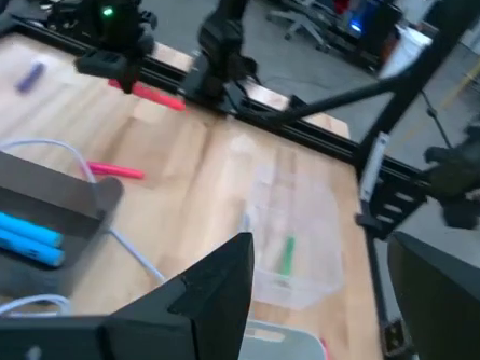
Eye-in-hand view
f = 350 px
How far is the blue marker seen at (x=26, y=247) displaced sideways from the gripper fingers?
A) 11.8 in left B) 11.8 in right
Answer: A
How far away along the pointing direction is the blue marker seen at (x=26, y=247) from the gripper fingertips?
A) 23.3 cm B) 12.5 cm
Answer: A
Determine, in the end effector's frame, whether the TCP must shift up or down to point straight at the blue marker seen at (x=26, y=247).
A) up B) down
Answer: B
